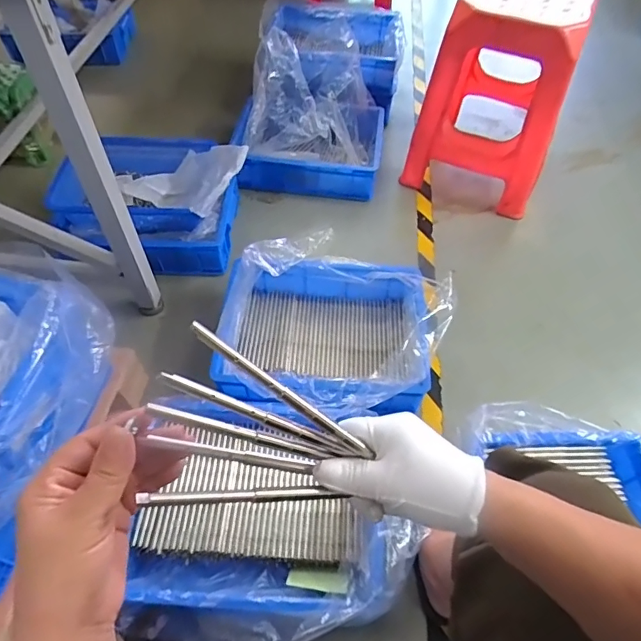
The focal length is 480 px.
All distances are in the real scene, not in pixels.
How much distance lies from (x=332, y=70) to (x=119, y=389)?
1115 millimetres

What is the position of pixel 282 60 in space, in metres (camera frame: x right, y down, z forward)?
(-0.107, -0.731, 1.348)

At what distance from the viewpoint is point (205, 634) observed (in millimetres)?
655

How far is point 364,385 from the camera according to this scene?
0.856 m

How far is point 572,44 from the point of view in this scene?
3.695ft

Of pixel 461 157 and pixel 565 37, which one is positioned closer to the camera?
pixel 565 37

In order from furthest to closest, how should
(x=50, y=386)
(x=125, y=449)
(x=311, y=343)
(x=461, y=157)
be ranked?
(x=461, y=157) → (x=311, y=343) → (x=50, y=386) → (x=125, y=449)

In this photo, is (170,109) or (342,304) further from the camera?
(170,109)

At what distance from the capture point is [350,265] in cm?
105.5

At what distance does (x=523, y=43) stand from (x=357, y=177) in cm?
49.7

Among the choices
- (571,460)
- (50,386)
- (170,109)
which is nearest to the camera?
(50,386)

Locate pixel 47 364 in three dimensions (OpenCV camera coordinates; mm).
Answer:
(-350, 57, 614)

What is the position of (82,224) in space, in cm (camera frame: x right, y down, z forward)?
(-56.7, -23.0, 114.3)

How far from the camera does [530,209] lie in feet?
6.993

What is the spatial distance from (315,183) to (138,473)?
3.678ft

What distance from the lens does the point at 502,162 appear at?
1.313 metres

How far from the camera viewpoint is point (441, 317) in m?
1.097

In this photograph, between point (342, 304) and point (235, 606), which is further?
point (342, 304)

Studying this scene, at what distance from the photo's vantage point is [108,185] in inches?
31.90

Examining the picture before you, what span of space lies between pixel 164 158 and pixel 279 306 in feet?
1.697

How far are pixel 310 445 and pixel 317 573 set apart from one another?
1.717ft

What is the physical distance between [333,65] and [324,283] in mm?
764

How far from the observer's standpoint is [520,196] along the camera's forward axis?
137.3 centimetres
